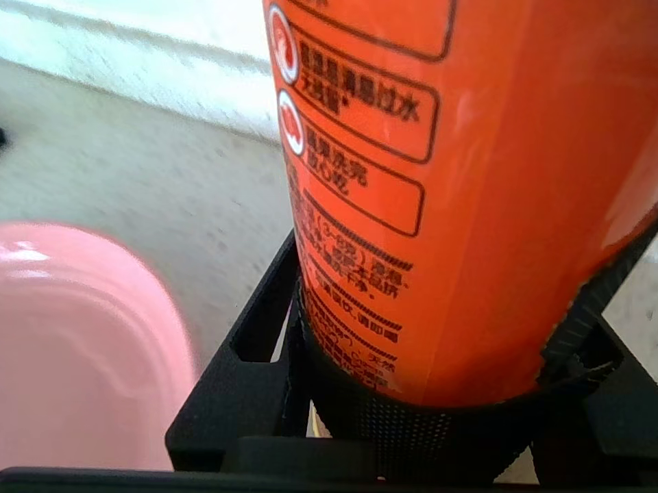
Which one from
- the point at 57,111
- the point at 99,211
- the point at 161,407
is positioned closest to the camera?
the point at 161,407

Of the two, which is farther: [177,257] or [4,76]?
[4,76]

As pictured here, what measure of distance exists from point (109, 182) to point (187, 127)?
55 mm

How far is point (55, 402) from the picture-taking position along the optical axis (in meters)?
0.183

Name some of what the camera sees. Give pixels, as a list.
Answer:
- orange dish-soap bottle [479,192]

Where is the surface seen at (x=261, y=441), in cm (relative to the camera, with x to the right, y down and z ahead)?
(-0.9, 2.8, 6.4)

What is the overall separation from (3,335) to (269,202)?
0.126 m

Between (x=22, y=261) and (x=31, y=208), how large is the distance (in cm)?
5.1

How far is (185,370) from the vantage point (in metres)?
0.173

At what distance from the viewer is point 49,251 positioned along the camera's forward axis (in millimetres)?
207

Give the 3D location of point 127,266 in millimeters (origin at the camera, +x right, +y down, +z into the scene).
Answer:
(-81, 8, 189)

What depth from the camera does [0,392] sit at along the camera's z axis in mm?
188

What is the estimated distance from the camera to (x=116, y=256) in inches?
7.45

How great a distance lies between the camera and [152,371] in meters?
0.181

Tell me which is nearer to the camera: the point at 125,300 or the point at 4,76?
the point at 125,300

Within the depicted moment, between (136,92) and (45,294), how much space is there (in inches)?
5.71

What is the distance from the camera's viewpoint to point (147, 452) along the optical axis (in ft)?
0.538

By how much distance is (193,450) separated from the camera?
2.67 inches
